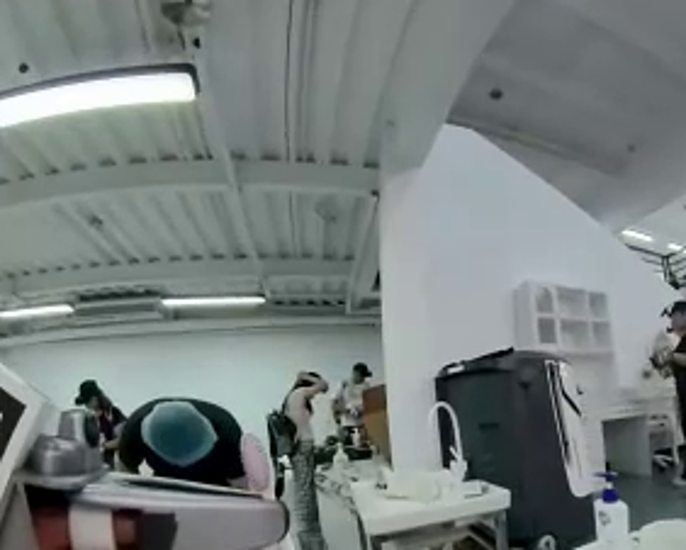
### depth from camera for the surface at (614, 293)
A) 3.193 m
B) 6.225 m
A)

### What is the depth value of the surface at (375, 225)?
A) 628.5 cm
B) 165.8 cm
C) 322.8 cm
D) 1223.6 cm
C)

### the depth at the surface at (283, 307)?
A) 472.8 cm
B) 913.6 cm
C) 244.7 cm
A)

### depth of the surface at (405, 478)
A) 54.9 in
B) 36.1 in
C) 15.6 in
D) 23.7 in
A)

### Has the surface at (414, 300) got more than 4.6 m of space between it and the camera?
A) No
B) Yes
A)

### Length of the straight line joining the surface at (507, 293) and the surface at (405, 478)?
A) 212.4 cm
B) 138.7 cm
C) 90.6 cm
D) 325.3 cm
A)

